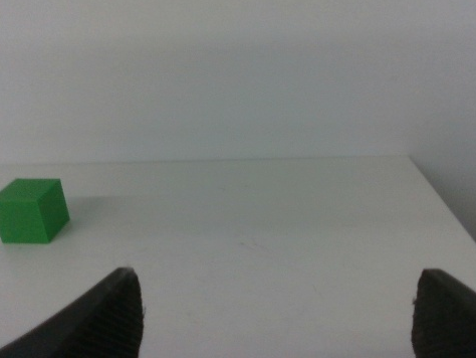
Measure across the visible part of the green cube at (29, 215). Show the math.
Actual span ≈ 6.7 cm
Edge pixels: (29, 179), (29, 242)
Span in the image = 242 - 179 = 63 px
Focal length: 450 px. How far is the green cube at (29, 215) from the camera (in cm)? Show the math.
Distance from the camera = focal length · actual span / span in the image = 450 · 6.7 / 63 = 47.9 cm
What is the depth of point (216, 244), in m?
0.46
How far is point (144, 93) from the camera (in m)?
0.62
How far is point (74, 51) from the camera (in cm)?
60.1
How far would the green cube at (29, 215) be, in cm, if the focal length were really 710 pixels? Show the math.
Distance from the camera = focal length · actual span / span in the image = 710 · 6.7 / 63 = 75.5 cm
